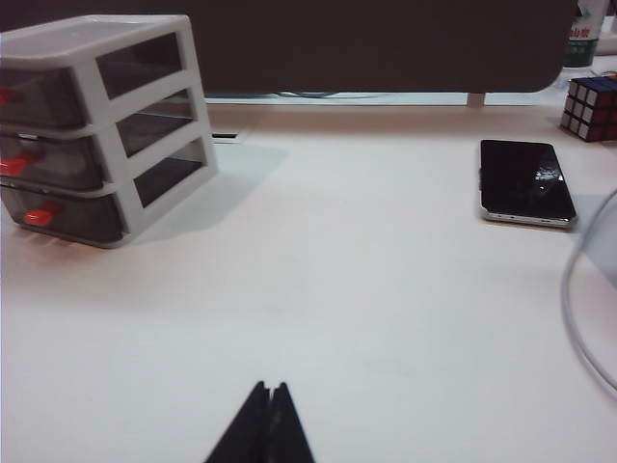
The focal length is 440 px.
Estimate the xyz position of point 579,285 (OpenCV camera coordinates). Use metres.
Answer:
(0.191, 0.040, 0.316)

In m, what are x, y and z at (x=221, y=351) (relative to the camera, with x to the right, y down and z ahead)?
(-0.059, 0.078, 0.281)

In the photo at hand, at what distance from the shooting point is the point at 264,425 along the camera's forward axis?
0.298 feet

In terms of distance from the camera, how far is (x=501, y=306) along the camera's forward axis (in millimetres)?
304

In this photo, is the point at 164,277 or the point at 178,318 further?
the point at 164,277

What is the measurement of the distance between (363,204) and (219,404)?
0.236 m

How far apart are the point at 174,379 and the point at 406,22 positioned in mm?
507

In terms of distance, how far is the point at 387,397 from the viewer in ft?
0.816

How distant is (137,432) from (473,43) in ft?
1.860

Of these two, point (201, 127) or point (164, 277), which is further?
point (201, 127)

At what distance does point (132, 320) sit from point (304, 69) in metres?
0.441

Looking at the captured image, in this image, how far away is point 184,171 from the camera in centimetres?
45.5

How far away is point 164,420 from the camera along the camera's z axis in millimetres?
243

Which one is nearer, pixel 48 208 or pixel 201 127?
pixel 48 208

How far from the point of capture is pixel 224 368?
0.270 metres

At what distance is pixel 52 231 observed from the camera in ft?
1.290

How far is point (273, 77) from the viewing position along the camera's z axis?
2.088 ft

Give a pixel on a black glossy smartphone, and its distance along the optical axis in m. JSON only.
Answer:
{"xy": [523, 180], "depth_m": 0.423}
